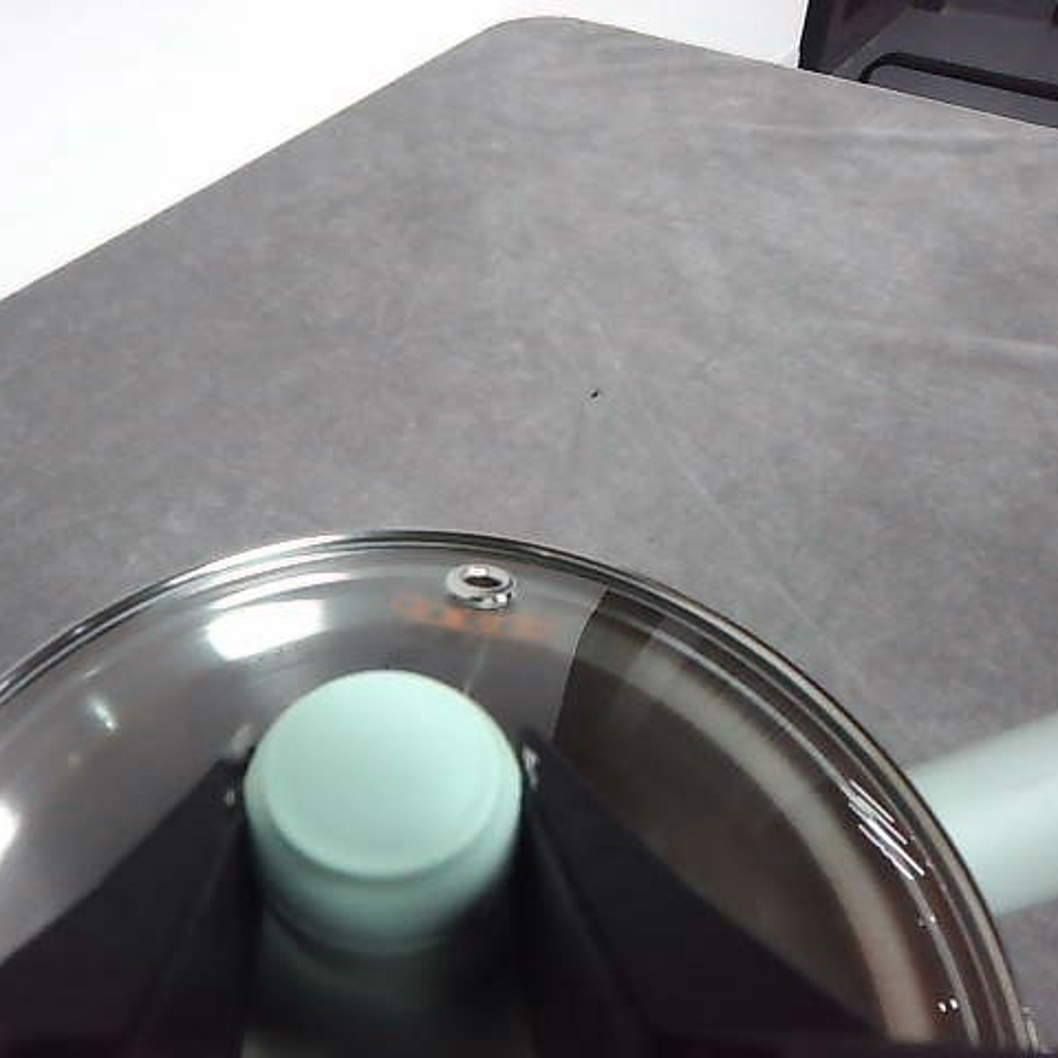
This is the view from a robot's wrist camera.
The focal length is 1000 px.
camera depth of the lid seen at 748,781 - 15.1 cm
estimated 3D distance, the mint-green knob seen at 384,776 to the lid seen at 748,781 - 7.5 cm
the mint-green knob width - 2.7 cm
